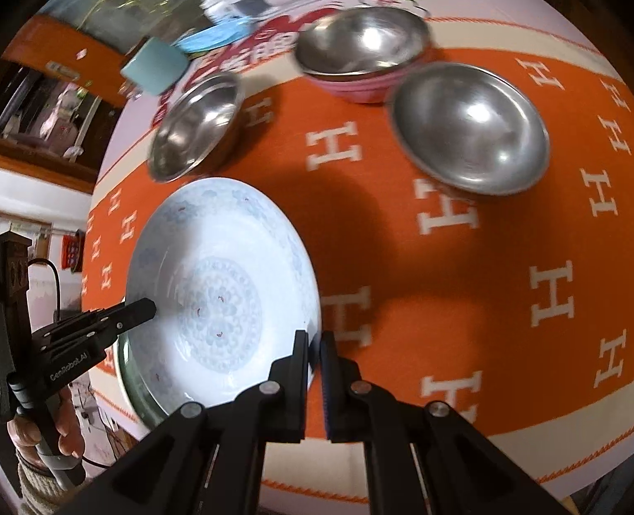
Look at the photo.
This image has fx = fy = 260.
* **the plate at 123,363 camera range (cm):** 28.0
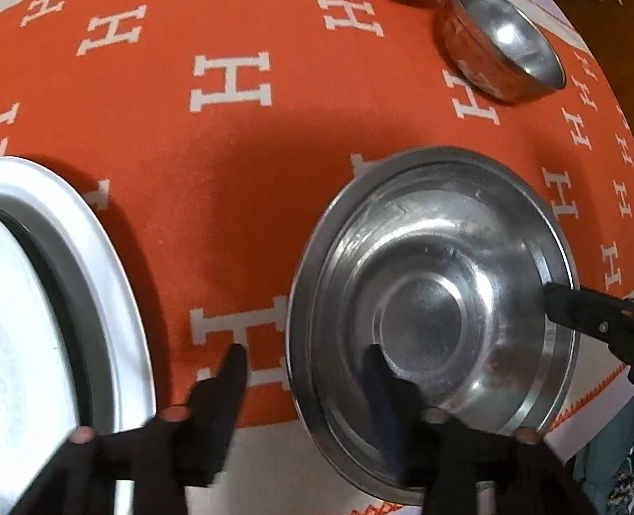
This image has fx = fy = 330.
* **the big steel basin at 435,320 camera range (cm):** 16.6
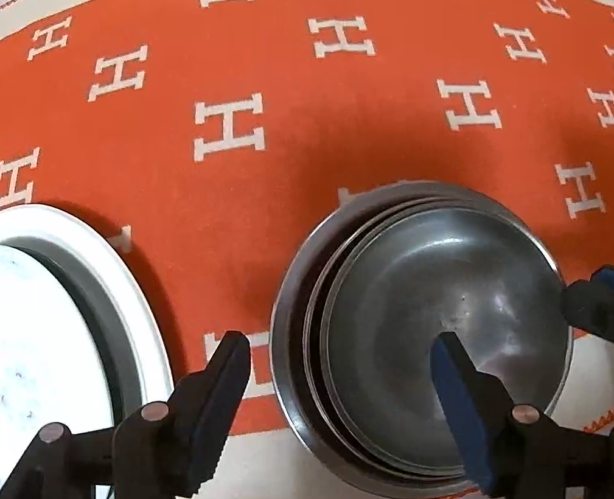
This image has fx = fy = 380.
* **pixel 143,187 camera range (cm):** 22.1
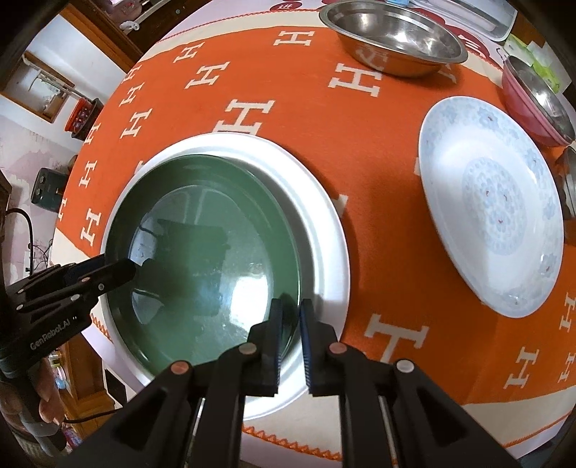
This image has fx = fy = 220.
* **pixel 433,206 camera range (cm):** 10.5
